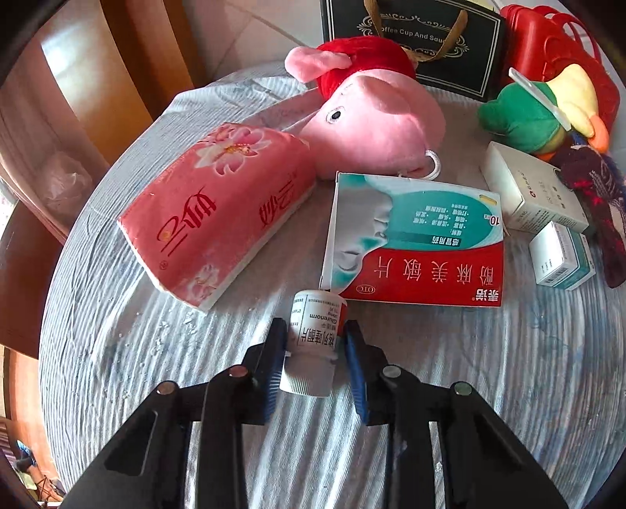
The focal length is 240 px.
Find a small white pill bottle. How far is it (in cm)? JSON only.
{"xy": [313, 345], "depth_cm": 10.7}
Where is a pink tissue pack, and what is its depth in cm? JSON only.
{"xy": [219, 211], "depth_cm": 11.4}
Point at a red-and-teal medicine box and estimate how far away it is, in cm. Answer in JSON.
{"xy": [418, 239], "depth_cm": 11.8}
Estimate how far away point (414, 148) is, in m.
0.128
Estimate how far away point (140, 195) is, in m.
0.125
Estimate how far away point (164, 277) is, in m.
0.100
